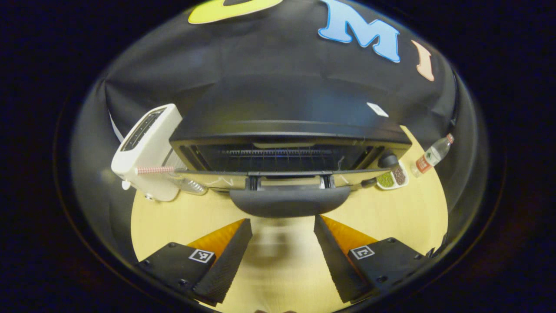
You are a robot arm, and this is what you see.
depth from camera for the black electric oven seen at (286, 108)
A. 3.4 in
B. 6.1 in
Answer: B.
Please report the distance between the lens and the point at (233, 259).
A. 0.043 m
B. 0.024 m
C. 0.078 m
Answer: C.
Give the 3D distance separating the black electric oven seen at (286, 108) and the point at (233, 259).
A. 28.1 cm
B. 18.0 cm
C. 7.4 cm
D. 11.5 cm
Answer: B.
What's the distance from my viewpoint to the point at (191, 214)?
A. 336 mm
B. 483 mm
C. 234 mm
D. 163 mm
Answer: C.
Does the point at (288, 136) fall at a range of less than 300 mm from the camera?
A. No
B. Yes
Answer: B.
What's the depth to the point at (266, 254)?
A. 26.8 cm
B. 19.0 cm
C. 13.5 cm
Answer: B.
